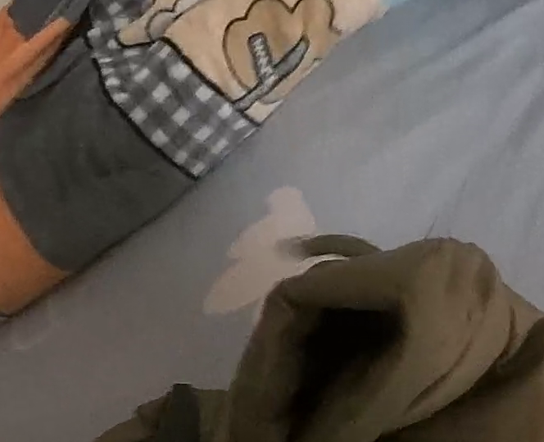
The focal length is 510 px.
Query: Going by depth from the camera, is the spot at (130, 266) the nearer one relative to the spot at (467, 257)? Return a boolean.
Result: false
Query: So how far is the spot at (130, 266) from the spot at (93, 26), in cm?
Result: 20.8 cm
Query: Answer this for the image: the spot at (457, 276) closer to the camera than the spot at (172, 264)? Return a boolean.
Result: true
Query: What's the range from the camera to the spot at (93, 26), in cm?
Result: 38.9 cm
